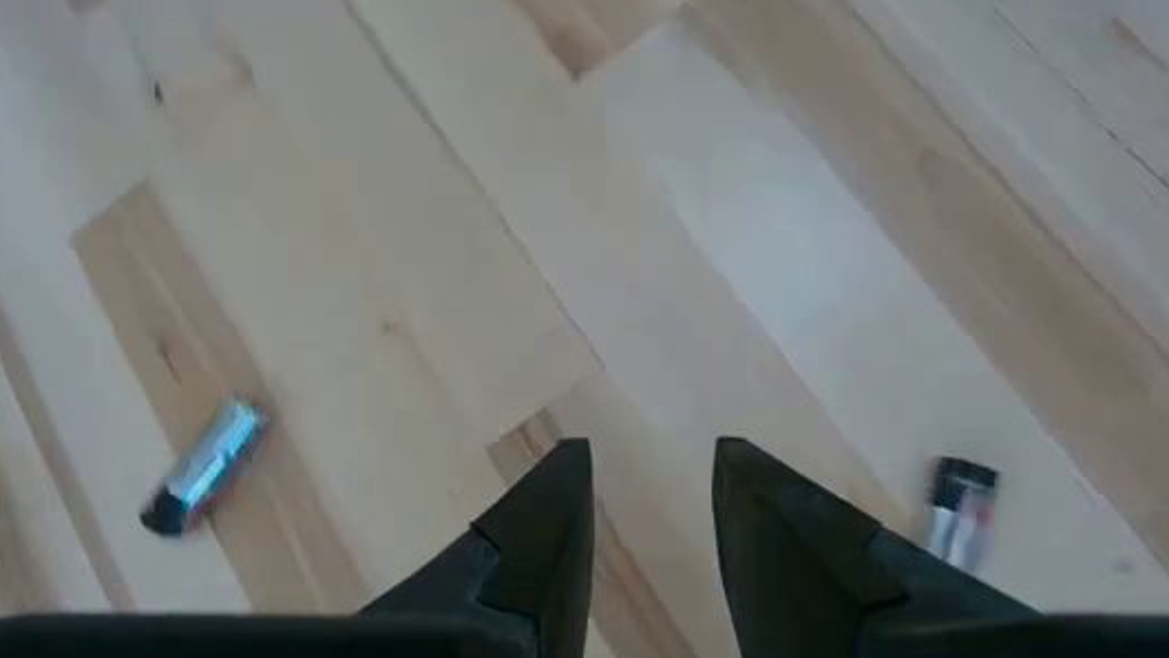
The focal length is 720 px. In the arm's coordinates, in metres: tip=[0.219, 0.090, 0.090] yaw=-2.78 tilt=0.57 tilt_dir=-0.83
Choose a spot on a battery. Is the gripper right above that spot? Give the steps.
Battery: at (204, 469)
Spot straight below the gripper: (697, 474)
Gap right in the picture ≈ -0.156 m
Gap up in the picture ≈ 0.001 m
Picture right, in the arm's axes = (cos(yaw), sin(yaw)) = (cos(-2.78), sin(-2.78)) = (-0.935, -0.354)
Picture up, in the arm's axes = (-sin(yaw), cos(yaw)) = (0.354, -0.935)
Move = gap right * picture right + gap up * picture up = -0.156 * (-0.935, -0.354) + 0.001 * (0.354, -0.935) = (0.146, 0.054) m
Goal = tip + move = (0.219, 0.090) + (0.146, 0.054) = (0.365, 0.144) m
Length of the move = sqrt(0.146^2 + 0.054^2) = 0.156 m
Lined up (within 0.02 m)? 0.156 >= 0.02, so no
